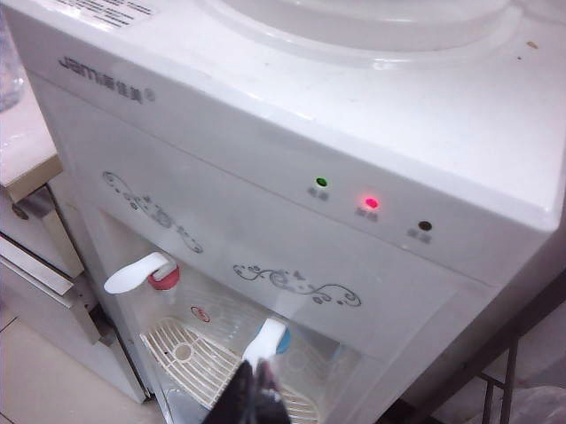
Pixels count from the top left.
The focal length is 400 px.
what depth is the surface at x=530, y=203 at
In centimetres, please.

The depth is 14.8 cm.

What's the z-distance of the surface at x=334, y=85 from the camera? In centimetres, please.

That's 18.4 cm.

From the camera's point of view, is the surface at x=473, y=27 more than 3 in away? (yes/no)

yes

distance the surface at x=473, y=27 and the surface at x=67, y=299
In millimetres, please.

560 mm or so.

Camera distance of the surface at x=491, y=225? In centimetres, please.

It's roughly 15.2 cm from the lens.

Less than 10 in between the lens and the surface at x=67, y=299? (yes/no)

no

